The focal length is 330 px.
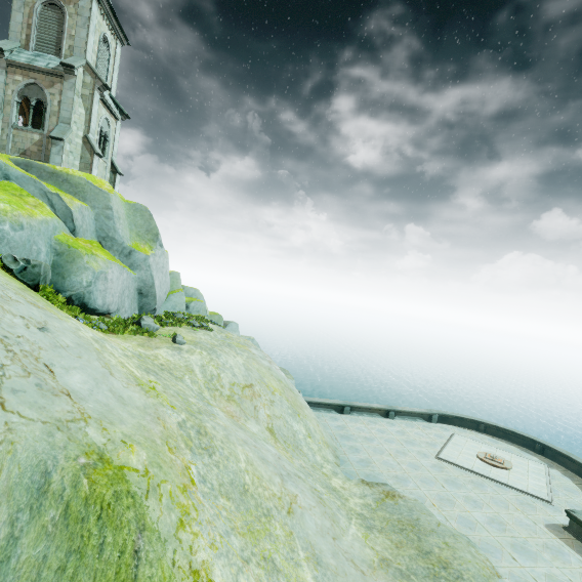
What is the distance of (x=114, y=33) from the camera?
2707 cm

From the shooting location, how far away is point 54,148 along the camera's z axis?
2230 cm

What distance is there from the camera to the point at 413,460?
18.8 m

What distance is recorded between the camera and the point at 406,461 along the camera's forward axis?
60.8 ft

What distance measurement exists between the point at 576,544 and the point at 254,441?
1443 centimetres

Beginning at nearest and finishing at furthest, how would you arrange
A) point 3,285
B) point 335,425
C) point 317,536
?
point 3,285 → point 317,536 → point 335,425

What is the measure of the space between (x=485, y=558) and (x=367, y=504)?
4.40m

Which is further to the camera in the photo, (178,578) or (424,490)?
(424,490)

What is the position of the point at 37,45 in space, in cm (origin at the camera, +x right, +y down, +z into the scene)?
(-1726, -1662, 2330)

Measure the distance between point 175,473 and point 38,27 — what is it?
1217 inches

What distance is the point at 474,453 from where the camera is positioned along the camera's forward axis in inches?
821

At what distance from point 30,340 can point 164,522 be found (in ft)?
15.7

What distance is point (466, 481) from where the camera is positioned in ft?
56.7

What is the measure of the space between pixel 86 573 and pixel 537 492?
21414 millimetres

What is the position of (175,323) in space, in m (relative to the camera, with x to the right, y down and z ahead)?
(-6.78, 1.96, 19.28)

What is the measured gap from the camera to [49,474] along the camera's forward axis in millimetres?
5062

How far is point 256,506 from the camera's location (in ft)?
29.2

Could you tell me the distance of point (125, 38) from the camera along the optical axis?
28.2 meters

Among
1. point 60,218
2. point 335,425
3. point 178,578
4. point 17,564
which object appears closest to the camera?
point 17,564

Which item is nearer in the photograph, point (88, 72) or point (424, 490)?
point (424, 490)

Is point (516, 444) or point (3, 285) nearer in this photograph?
point (3, 285)

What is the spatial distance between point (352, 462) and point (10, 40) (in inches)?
1368

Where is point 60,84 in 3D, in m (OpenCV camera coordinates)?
(-15.40, -13.74, 22.79)
